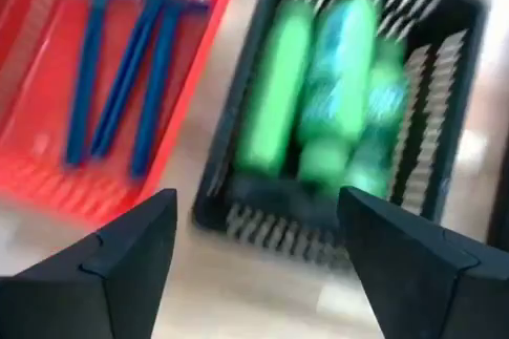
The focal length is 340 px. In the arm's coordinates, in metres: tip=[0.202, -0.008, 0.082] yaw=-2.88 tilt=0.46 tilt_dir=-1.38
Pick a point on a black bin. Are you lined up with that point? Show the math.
Black bin: pixel (273, 216)
Spot straight below the gripper: (246, 195)
Offset right in the picture: about 0.017 m
Offset up in the picture: about -0.012 m
Picture right, in the arm's axes = (cos(yaw), sin(yaw)) = (cos(-2.88), sin(-2.88)) = (-0.966, -0.259)
Picture up, in the arm's axes = (-sin(yaw), cos(yaw)) = (0.259, -0.966)
Move = offset right * picture right + offset up * picture up = 0.017 * (-0.966, -0.259) + (-0.012) * (0.259, -0.966) = (-0.020, 0.007) m
Goal = tip + move = (0.202, -0.008) + (-0.020, 0.007) = (0.182, -0.001) m
Distance to move = sqrt((-0.020)^2 + 0.007^2) = 0.021 m
Lined up (within 0.02 m)? 0.021 >= 0.02, so no
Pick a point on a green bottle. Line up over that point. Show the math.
Green bottle: pixel (275, 87)
Spot straight below the gripper: (246, 195)
Offset right in the picture: about 0.013 m
Offset up in the picture: about 0.057 m
Picture right, in the arm's axes = (cos(yaw), sin(yaw)) = (cos(-2.88), sin(-2.88)) = (-0.966, -0.259)
Picture up, in the arm's axes = (-sin(yaw), cos(yaw)) = (0.259, -0.966)
Move = offset right * picture right + offset up * picture up = 0.013 * (-0.966, -0.259) + 0.057 * (0.259, -0.966) = (0.002, -0.058) m
Goal = tip + move = (0.202, -0.008) + (0.002, -0.058) = (0.204, -0.066) m
Distance to move = sqrt(0.002^2 + (-0.058)^2) = 0.058 m
Lined up already (within 0.02 m)? 0.058 >= 0.02, so no
